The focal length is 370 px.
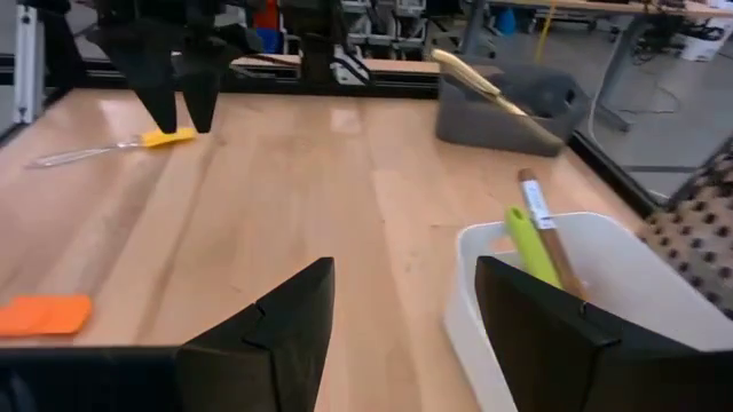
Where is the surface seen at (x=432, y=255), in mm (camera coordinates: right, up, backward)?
(59, -43, -349)

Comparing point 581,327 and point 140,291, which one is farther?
point 140,291

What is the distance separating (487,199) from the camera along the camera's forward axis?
423mm

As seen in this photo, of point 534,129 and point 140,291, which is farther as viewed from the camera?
point 534,129

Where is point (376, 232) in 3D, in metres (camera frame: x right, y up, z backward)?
(0.007, -0.023, -0.365)

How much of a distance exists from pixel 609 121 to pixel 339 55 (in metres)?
2.67

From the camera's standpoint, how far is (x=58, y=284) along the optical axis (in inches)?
11.37

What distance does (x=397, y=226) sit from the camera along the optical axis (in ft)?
1.23

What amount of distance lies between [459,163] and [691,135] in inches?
117.22

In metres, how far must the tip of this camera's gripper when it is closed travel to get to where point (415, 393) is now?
0.18

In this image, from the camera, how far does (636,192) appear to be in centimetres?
43.4

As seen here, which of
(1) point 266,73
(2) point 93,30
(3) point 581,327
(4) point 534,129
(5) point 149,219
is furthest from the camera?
(1) point 266,73

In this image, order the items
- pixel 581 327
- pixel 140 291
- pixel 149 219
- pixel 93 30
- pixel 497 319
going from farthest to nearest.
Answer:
pixel 149 219 > pixel 140 291 > pixel 93 30 > pixel 497 319 > pixel 581 327

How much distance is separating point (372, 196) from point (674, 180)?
2.38m

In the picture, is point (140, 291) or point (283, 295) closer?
point (283, 295)

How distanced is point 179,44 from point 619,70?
3.03 m

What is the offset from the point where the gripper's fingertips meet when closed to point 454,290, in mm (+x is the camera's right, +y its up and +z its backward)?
(50, -38, -154)

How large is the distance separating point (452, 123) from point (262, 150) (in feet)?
0.82

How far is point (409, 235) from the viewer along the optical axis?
14.43 inches

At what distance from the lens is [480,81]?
0.50 metres

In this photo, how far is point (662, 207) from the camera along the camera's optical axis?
28.7 centimetres

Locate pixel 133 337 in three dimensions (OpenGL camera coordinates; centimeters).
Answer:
(-16.7, -9.0, -26.2)

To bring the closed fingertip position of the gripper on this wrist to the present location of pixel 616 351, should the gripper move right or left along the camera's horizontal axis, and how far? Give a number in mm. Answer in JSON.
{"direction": "right", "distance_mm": 27}

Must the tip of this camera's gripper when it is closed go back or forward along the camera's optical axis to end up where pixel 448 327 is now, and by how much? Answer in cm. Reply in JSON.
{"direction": "forward", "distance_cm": 17.2}

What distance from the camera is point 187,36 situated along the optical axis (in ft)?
0.99

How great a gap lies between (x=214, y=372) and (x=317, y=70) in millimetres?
591

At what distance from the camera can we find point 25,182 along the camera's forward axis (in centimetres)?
37.5
